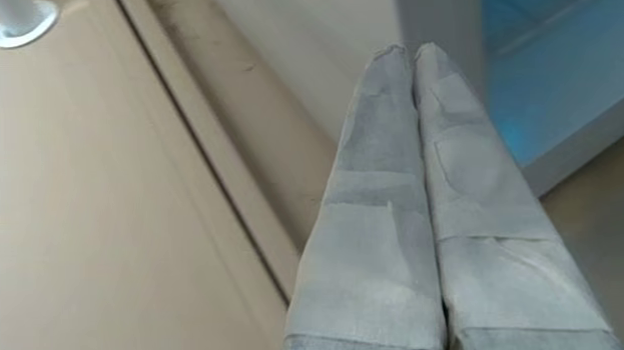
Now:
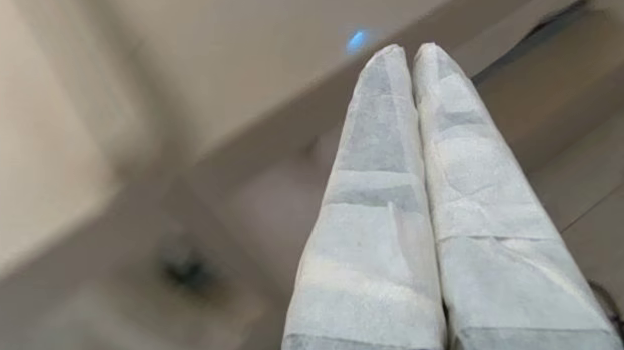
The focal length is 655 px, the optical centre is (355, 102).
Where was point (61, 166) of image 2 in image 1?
out of view
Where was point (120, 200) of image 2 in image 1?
out of view
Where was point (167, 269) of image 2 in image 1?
out of view
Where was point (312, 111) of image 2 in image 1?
out of view
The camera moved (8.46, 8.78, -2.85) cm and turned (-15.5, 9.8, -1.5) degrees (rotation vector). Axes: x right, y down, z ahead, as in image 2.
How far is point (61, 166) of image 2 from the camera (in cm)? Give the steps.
Match in image 1: out of view, so can't triangulate
Depth by eye: about 31.6 cm
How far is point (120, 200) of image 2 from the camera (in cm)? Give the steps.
Match in image 1: out of view, so can't triangulate
Depth by eye: about 31.5 cm
